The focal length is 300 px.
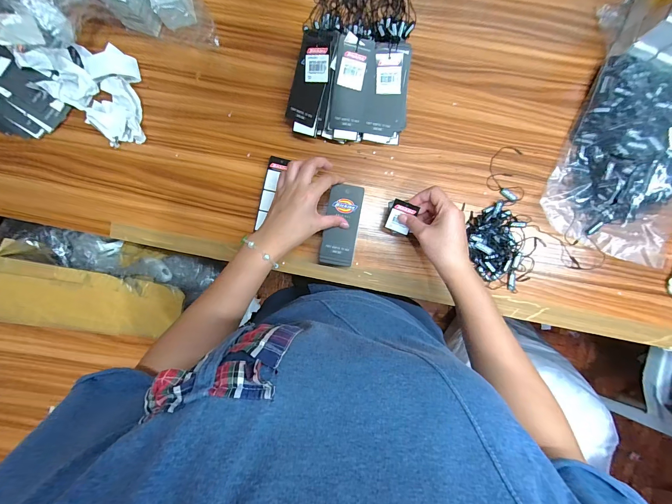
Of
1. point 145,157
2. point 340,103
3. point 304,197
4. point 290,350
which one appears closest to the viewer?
point 290,350

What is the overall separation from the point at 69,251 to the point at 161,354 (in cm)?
41.5

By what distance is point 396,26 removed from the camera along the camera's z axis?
1.490 ft

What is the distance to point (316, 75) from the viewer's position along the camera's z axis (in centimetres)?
42.3

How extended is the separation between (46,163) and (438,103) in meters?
0.648

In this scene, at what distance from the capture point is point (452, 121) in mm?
481

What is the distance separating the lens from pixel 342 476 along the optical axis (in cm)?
16.3

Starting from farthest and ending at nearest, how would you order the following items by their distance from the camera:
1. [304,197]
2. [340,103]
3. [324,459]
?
[340,103] → [304,197] → [324,459]

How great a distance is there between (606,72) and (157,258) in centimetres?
82.1

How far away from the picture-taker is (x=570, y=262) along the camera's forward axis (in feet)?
1.570

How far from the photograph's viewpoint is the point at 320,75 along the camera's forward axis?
423 millimetres

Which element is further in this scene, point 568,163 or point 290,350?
point 568,163

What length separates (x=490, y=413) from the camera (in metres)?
0.198

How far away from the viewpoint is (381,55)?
16.47 inches

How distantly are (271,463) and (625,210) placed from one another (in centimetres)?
57.8

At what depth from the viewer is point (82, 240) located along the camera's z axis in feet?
1.840

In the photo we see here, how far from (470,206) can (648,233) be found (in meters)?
0.255

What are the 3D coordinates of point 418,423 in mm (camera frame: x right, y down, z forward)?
(52, 108, 189)

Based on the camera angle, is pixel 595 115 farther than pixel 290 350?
Yes

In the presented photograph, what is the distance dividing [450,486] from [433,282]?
1.118 feet

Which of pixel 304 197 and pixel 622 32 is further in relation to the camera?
pixel 622 32

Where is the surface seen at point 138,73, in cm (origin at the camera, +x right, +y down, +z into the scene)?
(-32.0, -28.8, 48.5)

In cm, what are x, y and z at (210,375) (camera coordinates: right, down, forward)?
(-8.0, 7.8, 19.1)
